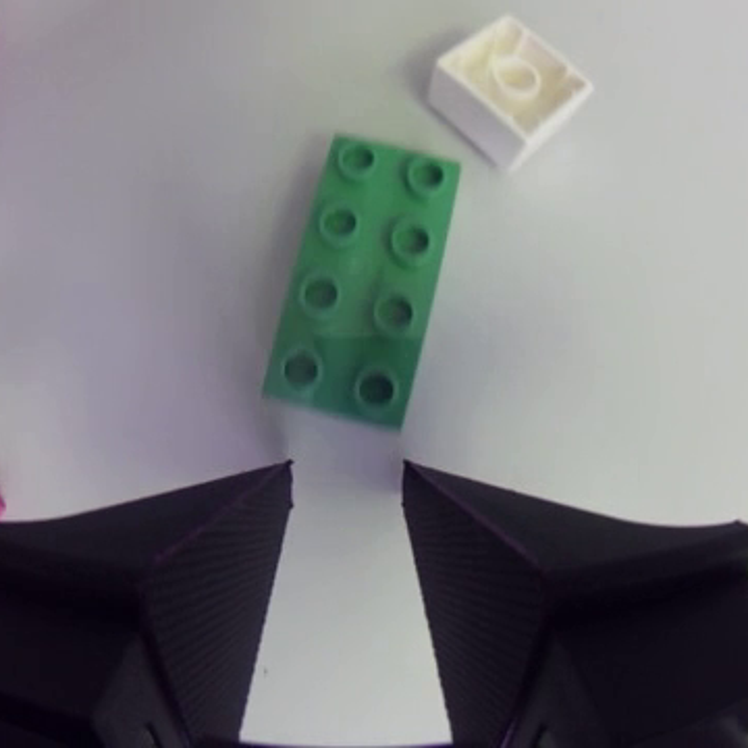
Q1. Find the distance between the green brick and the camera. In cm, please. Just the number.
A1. 10.0

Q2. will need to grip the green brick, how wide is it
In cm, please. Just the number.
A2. 3.0

